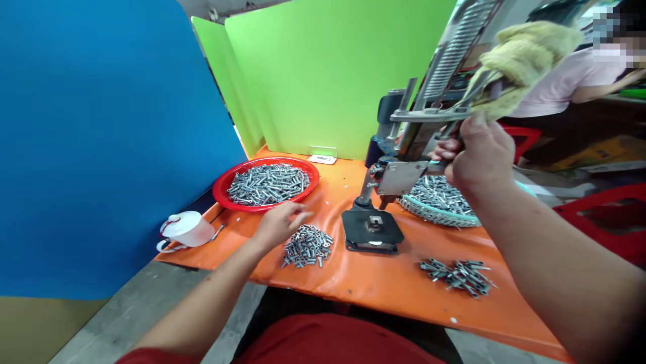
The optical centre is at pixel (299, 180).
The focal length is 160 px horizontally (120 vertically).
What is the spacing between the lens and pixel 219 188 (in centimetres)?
49.6

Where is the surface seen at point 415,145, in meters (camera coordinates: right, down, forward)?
(0.145, -0.059, 0.197)

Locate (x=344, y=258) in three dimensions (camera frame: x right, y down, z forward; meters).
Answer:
(0.103, 0.240, 0.364)

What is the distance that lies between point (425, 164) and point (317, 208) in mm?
344

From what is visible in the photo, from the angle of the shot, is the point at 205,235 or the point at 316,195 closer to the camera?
the point at 205,235

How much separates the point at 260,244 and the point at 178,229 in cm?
25.6

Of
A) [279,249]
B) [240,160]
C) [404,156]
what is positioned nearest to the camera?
[404,156]

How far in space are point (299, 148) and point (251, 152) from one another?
0.883 ft

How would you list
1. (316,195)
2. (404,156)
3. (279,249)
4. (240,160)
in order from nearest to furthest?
(404,156)
(279,249)
(316,195)
(240,160)

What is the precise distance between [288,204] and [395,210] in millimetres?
351

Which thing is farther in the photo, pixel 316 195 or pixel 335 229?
pixel 316 195

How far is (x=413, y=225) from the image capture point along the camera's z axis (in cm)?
41.8

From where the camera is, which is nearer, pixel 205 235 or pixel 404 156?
pixel 404 156

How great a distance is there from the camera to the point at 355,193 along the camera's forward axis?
1.791 ft

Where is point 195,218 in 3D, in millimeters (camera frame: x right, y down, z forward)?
(-267, 127, 398)

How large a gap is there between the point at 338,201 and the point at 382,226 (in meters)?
0.162

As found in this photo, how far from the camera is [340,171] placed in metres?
0.664

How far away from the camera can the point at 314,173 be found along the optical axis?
20.17 inches

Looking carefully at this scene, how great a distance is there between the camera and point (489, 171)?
176 mm

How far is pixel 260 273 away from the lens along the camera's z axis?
357mm

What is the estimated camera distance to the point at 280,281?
341 millimetres

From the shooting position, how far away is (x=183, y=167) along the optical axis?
44.8 cm

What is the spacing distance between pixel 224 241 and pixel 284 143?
61.6cm
